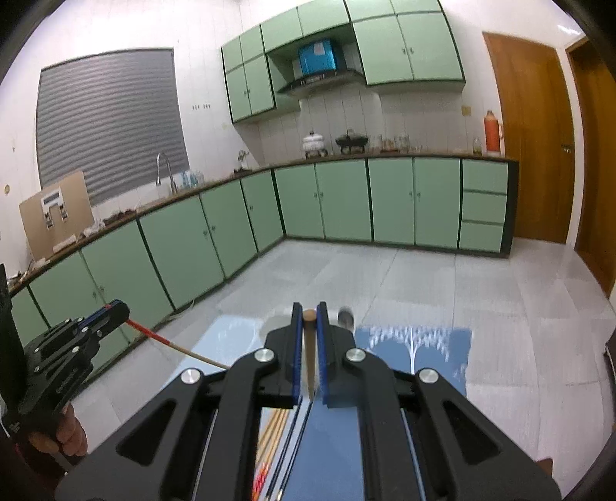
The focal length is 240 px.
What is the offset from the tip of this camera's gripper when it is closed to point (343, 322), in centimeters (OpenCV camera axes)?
(5.2, 7.4, 22.8)

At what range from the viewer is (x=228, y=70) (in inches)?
77.40

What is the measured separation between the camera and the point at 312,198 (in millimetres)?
2121

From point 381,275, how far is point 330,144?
4.975 feet

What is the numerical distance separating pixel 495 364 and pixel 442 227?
114.0cm

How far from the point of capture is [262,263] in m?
2.093

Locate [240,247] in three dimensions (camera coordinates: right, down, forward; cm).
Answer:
(-58.1, -3.9, 193.0)

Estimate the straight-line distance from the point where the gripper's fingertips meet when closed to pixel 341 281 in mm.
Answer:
1511

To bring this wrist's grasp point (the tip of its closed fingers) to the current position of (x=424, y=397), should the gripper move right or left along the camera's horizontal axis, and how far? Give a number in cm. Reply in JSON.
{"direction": "right", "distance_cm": 3.2}

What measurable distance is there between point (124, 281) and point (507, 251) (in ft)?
8.908

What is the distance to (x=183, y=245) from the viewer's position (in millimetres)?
1467

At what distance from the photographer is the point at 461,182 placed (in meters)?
1.381

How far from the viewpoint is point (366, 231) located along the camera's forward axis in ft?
6.516

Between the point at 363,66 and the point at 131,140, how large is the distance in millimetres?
1997

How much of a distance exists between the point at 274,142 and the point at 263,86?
80.6 cm

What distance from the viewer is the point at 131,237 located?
1.151 metres

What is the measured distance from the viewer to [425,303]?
1239 millimetres

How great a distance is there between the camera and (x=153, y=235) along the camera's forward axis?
1278 mm

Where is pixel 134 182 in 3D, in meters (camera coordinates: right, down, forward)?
(-1.458, -0.586, 1.516)

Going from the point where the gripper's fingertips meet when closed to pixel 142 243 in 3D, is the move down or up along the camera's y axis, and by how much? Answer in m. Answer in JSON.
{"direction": "up", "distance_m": 0.090}

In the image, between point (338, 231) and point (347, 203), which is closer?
point (347, 203)

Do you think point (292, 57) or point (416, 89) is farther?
point (292, 57)

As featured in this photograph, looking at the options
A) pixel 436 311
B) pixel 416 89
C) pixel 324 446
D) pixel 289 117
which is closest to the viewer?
pixel 324 446

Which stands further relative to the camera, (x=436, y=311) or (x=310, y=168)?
(x=310, y=168)

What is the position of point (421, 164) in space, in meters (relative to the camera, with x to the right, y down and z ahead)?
(0.814, -0.636, 1.491)

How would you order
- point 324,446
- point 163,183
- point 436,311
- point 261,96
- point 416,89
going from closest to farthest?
point 324,446, point 436,311, point 416,89, point 163,183, point 261,96

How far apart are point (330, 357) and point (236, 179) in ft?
6.446
